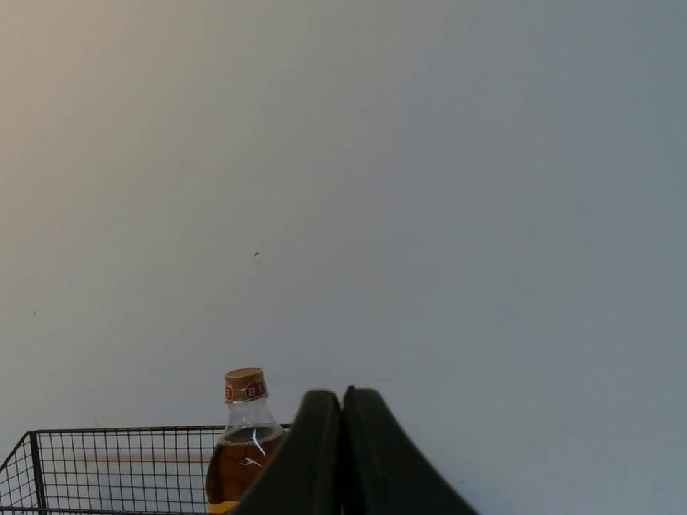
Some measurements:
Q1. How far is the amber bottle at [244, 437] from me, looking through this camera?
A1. Approximately 494 mm.

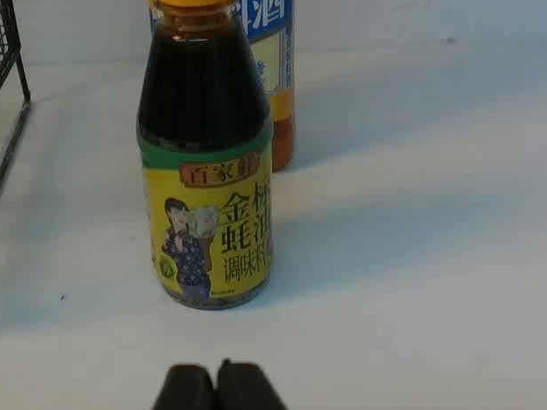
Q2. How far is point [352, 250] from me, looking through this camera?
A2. Approximately 398 mm.

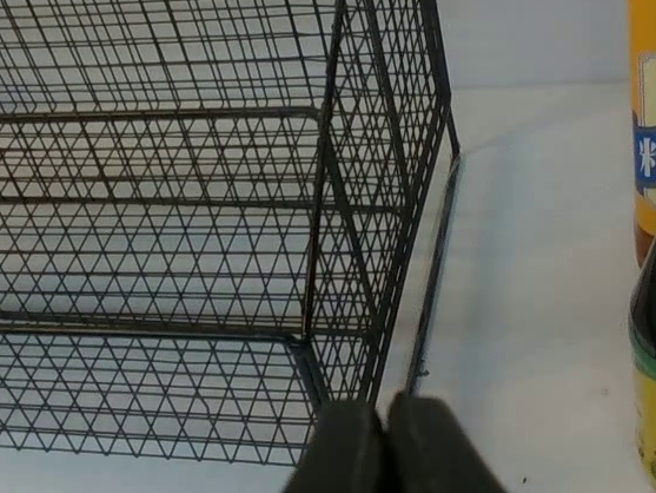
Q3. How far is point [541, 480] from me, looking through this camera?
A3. Approximately 423 mm.

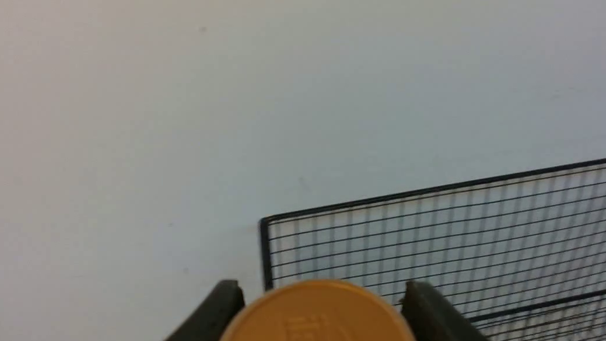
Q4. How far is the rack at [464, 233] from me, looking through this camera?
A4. Approximately 466 mm.

